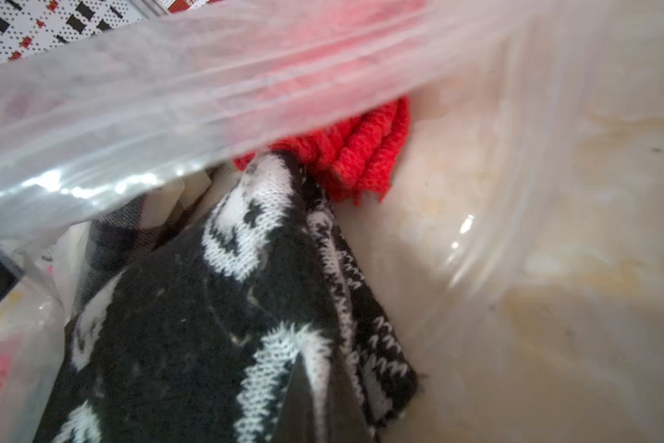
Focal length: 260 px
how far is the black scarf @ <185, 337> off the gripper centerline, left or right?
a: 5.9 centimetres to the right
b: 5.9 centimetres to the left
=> b
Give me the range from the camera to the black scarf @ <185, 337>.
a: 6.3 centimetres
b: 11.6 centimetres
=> b
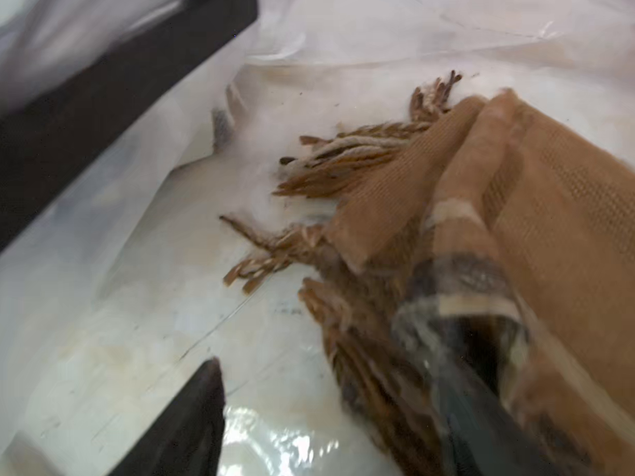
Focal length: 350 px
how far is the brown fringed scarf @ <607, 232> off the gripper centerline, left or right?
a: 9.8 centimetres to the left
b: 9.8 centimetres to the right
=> b
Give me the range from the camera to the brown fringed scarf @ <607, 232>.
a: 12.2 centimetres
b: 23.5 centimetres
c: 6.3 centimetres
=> a
